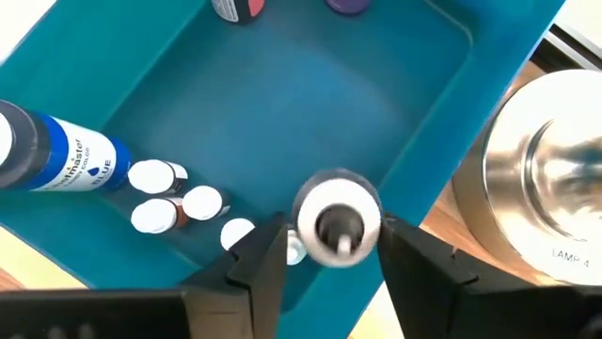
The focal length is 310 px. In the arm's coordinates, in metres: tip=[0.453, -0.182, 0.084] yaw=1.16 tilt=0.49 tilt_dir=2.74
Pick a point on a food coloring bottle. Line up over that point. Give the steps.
Food coloring bottle: pixel (336, 223)
Spot straight below the gripper: (334, 223)
Gap right in the picture ~ 0.000 m
Gap up in the picture ~ 0.001 m
Picture right, in the arm's axes = (cos(yaw), sin(yaw)) = (cos(1.16), sin(1.16)) = (0.399, 0.917)
Picture up, in the arm's axes = (-sin(yaw), cos(yaw)) = (-0.917, 0.399)
Move = gap right * picture right + gap up * picture up = 0.000 * (0.399, 0.917) + 0.001 * (-0.917, 0.399) = (-0.001, 0.000) m
Target = tip + move = (0.453, -0.182) + (-0.001, 0.000) = (0.452, -0.182) m
Distance to move = sqrt((-0.001)**2 + 0.000**2) = 0.001 m
Lined up to begin with (within 0.02 m)? 0.001 < 0.02, so yes
